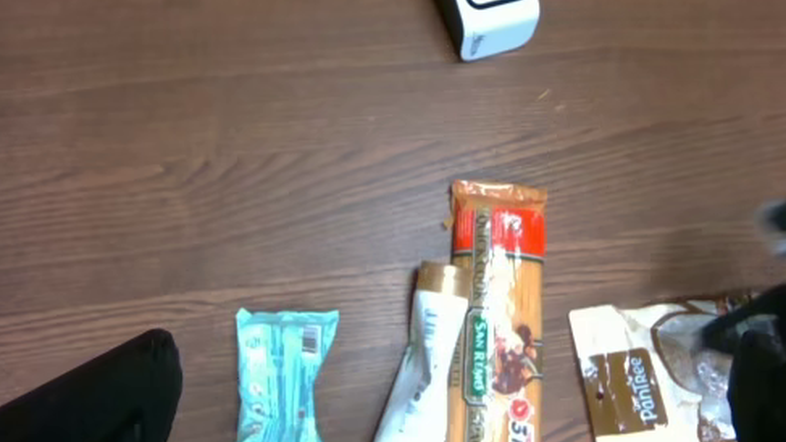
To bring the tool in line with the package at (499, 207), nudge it right.
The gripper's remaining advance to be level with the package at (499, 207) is 37.0 cm.
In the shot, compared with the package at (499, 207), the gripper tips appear lower.
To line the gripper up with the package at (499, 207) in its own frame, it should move 5.1 cm to the right and 17.9 cm down.
